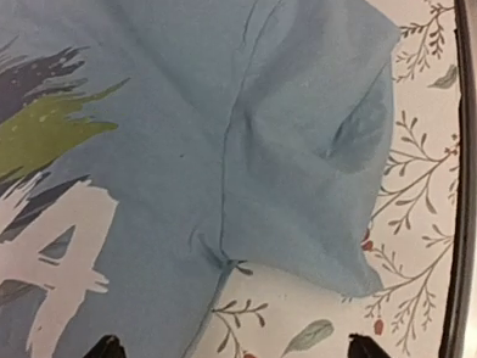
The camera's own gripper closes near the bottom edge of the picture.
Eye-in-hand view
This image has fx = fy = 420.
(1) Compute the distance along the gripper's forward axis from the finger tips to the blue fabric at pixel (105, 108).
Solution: Around 7.1 in forward.
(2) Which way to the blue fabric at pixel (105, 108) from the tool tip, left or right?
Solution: Looks like left.
